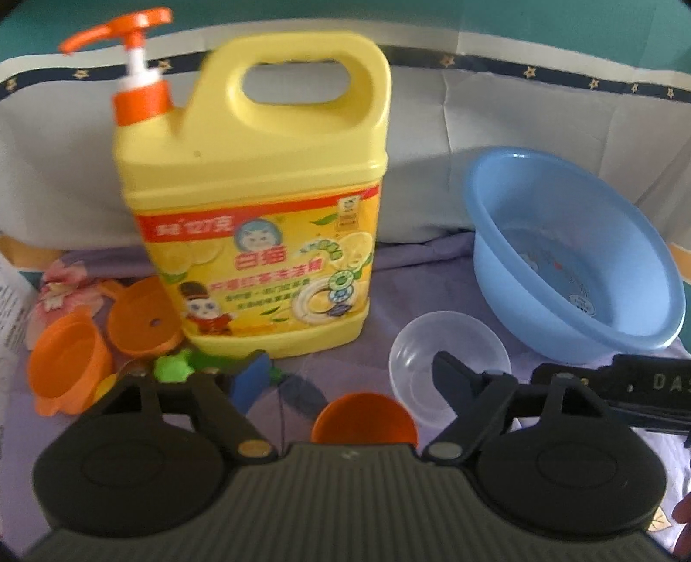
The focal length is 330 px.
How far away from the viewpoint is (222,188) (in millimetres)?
143

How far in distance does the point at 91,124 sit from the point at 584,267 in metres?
0.573

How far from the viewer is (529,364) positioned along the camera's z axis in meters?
0.252

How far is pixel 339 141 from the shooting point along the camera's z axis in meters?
0.144

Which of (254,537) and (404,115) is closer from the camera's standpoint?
(254,537)

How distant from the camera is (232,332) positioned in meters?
0.219

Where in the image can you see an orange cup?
(69, 361)

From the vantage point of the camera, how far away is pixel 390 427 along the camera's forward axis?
19.9cm

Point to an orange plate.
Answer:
(141, 319)

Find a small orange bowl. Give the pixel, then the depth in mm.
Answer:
(365,417), 204 mm

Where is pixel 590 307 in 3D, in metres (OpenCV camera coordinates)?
(0.283, 0.032, 0.297)

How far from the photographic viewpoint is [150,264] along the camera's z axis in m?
0.278

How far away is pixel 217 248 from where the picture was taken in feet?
0.550

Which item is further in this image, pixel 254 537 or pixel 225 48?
pixel 225 48

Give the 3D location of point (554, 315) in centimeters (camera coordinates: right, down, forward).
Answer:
(15.2, 2.5, 20.0)

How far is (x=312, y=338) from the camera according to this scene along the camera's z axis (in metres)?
0.244

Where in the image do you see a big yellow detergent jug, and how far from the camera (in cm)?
(259, 206), 15.5 cm

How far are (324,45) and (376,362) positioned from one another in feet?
0.743

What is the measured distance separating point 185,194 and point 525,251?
14.23 inches

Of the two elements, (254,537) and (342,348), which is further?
(342,348)

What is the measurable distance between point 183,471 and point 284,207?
13.2cm

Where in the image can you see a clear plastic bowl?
[416, 367]
